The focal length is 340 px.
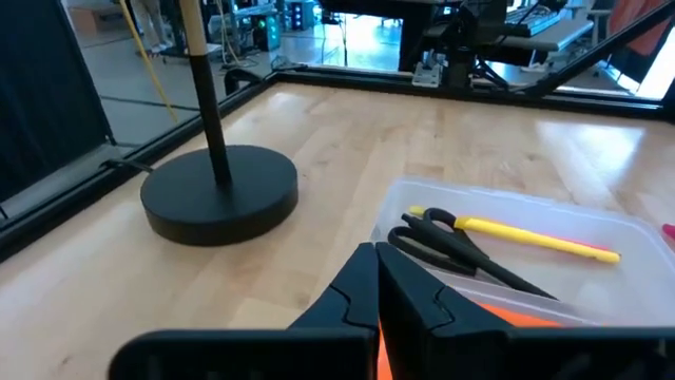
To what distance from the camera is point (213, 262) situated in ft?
0.948

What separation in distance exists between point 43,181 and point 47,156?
0.429 feet

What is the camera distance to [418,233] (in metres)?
0.297

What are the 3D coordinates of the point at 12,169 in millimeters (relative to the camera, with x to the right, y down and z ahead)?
(-1572, -116, 1622)

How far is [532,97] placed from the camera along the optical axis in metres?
0.617

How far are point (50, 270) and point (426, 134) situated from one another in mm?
463

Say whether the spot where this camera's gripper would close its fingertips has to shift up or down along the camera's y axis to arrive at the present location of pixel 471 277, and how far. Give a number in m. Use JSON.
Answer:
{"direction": "down", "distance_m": 0.047}

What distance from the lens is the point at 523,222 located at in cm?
31.9

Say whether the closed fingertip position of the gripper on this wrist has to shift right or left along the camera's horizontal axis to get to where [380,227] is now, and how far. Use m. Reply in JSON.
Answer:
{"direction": "right", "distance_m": 0.025}

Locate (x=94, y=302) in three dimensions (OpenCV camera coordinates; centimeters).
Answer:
(-18.5, 8.2, 25.4)

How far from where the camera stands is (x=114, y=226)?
32.6 cm

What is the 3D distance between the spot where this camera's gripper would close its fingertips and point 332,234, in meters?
0.213

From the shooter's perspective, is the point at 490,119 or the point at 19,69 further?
the point at 19,69

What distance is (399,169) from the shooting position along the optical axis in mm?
422

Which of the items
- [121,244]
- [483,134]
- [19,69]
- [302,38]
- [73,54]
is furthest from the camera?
[302,38]

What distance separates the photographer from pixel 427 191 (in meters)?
0.335

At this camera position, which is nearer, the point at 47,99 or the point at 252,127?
the point at 252,127

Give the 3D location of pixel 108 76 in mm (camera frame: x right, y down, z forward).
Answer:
(-2287, -1152, 3330)

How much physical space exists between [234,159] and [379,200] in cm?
16.5

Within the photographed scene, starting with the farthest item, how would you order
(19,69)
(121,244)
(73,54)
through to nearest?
(73,54), (19,69), (121,244)

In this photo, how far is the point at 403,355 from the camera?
7.5 cm

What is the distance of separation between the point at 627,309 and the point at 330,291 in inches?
11.39

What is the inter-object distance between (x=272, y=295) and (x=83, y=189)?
0.238 m

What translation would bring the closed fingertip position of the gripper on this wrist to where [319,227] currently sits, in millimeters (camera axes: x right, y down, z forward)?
(-31, 13, 220)

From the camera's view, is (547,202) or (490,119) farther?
(490,119)

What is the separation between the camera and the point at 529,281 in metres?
0.273
